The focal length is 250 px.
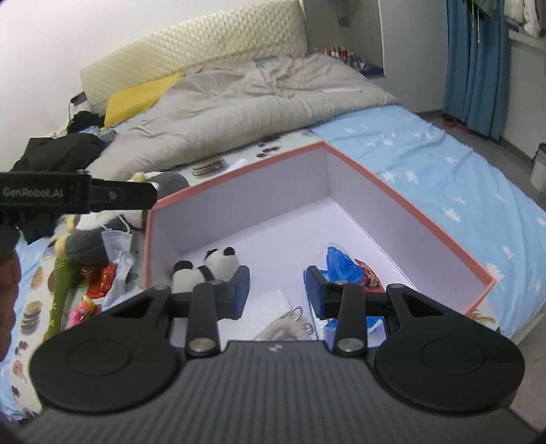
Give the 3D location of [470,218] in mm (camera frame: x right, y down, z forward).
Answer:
(350, 13, 362)

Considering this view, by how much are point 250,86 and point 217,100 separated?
0.469 ft

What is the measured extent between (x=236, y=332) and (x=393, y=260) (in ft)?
0.77

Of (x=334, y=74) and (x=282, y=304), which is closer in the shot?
(x=282, y=304)

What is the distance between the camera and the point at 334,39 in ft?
5.51

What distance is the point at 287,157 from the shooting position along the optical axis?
1.331 ft

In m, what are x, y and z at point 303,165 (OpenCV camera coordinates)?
(0.043, -0.077, 0.422)

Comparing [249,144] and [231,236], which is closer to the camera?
[231,236]

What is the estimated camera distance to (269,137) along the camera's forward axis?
712 mm

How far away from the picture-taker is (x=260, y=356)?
5.2cm

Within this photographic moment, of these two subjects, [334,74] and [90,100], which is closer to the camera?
[334,74]

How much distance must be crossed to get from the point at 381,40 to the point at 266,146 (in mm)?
1445

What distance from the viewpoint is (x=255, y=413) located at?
35 millimetres

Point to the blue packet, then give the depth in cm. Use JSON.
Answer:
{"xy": [341, 263], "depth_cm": 30.4}

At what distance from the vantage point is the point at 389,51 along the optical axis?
4.655 ft

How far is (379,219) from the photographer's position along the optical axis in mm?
334

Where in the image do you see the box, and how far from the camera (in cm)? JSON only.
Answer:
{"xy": [426, 218], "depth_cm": 23.4}

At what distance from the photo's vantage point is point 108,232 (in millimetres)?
393

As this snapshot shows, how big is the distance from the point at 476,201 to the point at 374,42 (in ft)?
5.39

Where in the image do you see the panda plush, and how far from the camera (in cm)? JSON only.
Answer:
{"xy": [208, 268], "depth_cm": 32.2}
